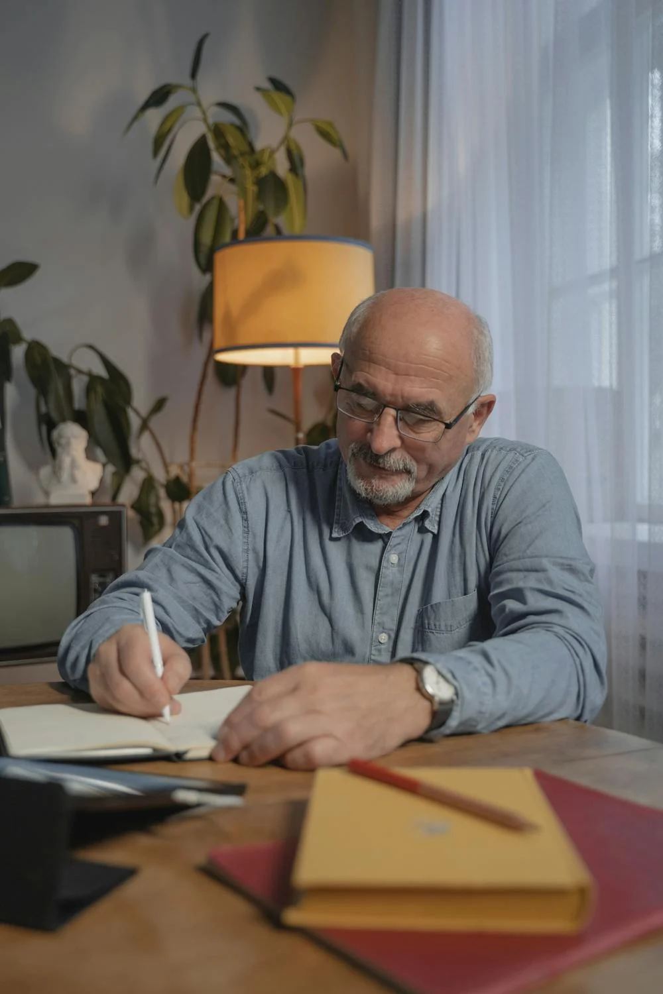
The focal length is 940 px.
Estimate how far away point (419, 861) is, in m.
0.502
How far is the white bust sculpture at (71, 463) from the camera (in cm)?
275.2
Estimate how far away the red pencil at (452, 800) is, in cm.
60.3
